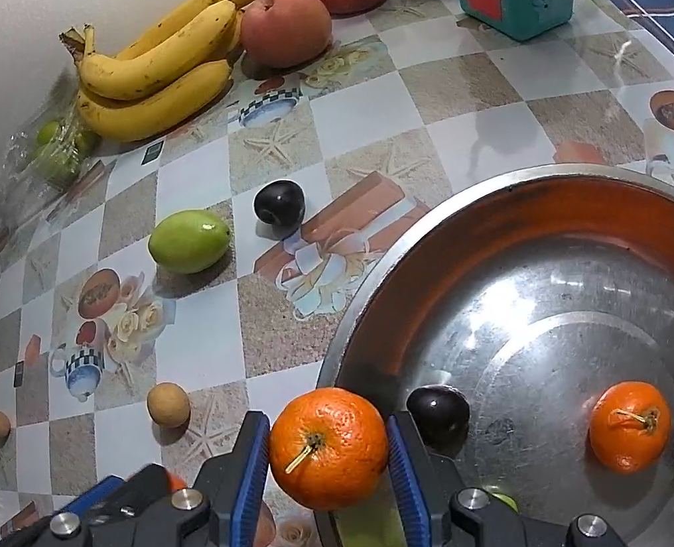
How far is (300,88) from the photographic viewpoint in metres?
0.29

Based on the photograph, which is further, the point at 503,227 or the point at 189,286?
the point at 189,286

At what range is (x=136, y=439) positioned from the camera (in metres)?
0.22

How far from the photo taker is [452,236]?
0.18m

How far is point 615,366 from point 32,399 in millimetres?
424

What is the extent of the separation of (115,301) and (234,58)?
0.804 ft

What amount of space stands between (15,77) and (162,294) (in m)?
0.41

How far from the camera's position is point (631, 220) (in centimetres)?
15.9

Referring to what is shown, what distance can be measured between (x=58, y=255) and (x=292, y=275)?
265 mm

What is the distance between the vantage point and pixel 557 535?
62mm

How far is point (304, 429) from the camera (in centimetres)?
10.6

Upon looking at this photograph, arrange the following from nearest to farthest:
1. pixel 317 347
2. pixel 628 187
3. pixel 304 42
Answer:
1. pixel 628 187
2. pixel 317 347
3. pixel 304 42

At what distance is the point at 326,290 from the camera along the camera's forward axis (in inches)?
8.56

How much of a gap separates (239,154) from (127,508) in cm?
23.8

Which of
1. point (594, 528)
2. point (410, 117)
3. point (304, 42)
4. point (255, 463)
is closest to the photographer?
point (594, 528)

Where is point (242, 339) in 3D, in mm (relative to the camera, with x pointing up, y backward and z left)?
(-37, -223, 53)

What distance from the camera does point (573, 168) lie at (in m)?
0.16

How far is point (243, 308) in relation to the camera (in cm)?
23.1

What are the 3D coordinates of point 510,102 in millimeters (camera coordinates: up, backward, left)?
(111, -225, -109)

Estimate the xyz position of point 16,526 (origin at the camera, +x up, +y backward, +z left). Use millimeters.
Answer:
(-222, -229, 295)

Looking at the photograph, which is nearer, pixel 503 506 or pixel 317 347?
pixel 503 506

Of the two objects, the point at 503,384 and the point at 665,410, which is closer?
the point at 665,410

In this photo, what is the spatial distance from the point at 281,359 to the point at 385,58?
0.23 metres
